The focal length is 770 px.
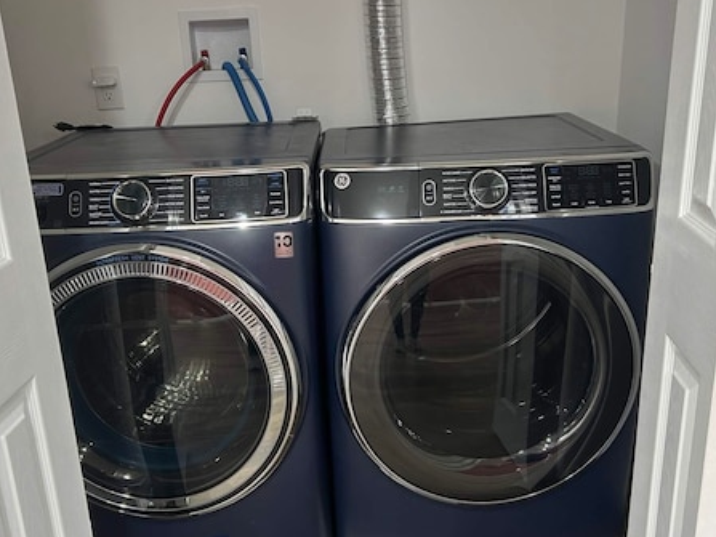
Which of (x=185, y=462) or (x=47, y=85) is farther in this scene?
(x=47, y=85)

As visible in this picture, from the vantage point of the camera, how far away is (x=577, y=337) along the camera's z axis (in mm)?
1597

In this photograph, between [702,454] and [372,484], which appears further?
[372,484]

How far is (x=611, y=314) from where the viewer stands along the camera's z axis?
5.15 ft

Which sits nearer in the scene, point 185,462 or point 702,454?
point 702,454

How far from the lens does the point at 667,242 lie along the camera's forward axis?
3.42 ft

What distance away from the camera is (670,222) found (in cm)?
103

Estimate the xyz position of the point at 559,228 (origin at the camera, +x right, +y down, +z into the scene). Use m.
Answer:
(0.39, -0.08, 1.51)

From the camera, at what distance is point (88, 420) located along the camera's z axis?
5.33 ft

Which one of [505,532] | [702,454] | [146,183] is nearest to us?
[702,454]

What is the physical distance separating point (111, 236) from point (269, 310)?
34cm

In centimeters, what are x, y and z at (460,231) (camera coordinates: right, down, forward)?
(20, -7, 150)

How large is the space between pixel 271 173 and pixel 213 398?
0.49m

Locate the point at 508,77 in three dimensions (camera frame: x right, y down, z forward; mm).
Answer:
(395, -501, 2040)

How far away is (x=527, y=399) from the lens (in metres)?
1.65

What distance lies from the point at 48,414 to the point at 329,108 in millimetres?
1243

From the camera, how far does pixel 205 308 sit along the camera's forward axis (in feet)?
5.02

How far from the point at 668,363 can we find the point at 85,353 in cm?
112

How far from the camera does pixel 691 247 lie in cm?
95

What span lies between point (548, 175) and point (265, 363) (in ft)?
2.20

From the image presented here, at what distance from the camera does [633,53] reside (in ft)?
6.37

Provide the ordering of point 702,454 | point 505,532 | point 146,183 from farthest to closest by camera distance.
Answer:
point 505,532, point 146,183, point 702,454

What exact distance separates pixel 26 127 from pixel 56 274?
758 mm
